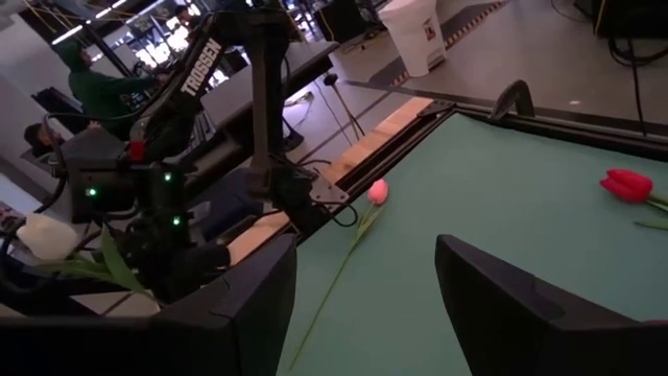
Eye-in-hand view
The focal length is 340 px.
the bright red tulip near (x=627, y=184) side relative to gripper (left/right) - right
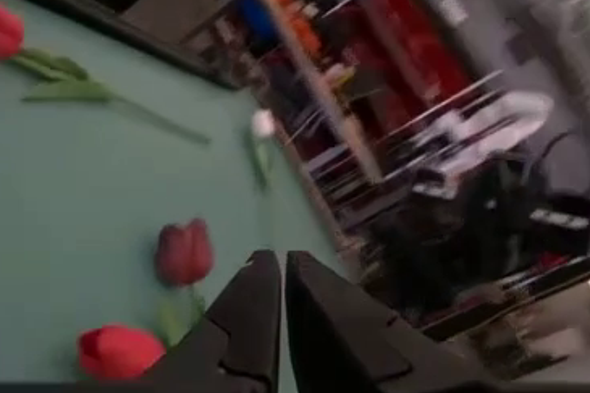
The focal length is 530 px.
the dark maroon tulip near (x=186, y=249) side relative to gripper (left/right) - left
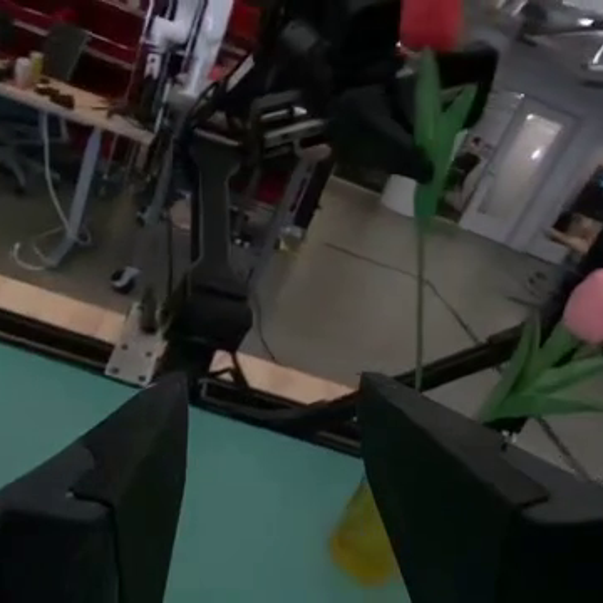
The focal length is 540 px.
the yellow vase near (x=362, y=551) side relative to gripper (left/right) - right
